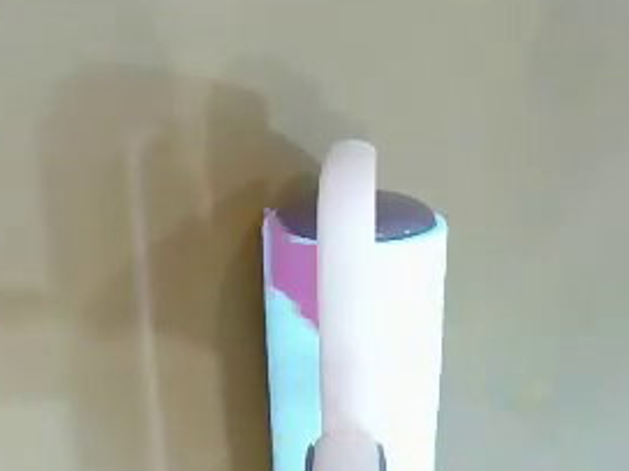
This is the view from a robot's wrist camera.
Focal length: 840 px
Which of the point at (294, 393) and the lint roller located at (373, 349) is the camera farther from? the point at (294, 393)
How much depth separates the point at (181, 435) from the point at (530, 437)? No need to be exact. 4 in
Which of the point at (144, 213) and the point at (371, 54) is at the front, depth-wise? the point at (144, 213)
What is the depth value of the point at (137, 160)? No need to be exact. 7 in
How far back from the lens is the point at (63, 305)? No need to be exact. 7 in
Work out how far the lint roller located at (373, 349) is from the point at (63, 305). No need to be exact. 3 in
